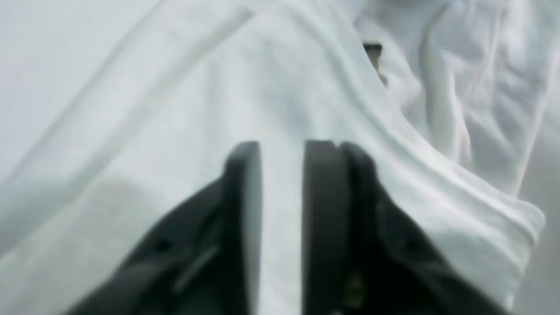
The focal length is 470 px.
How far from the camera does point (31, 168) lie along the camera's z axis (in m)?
0.178

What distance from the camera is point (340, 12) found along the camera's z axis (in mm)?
241

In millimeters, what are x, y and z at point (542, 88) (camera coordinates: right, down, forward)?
(159, -41, 283)

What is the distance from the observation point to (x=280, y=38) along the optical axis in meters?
0.224

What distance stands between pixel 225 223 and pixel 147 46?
137mm

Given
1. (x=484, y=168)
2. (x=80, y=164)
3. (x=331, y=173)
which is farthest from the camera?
(x=484, y=168)

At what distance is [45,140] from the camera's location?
183 millimetres

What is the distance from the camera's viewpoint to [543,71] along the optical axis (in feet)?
0.940

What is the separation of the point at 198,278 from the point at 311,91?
0.152m

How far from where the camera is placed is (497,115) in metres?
0.264

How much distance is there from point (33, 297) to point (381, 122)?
0.541 feet

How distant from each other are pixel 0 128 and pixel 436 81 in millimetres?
204

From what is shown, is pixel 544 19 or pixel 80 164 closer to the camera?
pixel 80 164

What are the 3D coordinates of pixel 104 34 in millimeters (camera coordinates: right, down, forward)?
(-73, -51, 204)

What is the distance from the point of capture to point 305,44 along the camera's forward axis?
0.744 ft

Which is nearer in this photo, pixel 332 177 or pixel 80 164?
pixel 332 177

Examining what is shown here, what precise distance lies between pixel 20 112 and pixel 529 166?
0.835 feet

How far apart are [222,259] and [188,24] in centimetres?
15.1

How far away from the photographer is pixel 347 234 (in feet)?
0.303

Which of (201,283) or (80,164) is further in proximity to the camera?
(80,164)

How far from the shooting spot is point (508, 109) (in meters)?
0.269

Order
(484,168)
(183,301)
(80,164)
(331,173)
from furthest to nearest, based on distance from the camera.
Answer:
(484,168), (80,164), (331,173), (183,301)

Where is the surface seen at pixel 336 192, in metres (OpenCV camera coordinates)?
(0.012, 0.007, 0.098)
